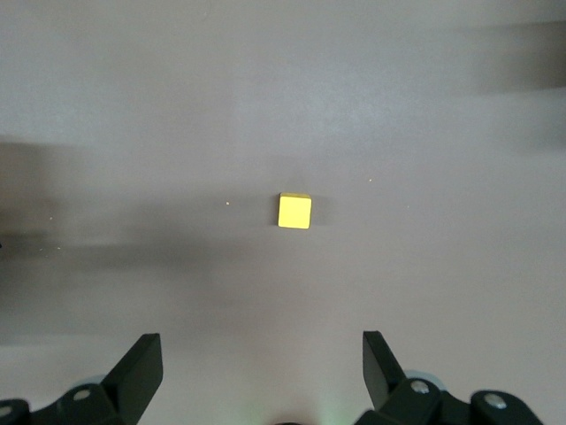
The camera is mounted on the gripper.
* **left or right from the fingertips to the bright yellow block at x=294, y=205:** right
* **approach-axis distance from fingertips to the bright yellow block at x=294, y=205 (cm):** 38.3
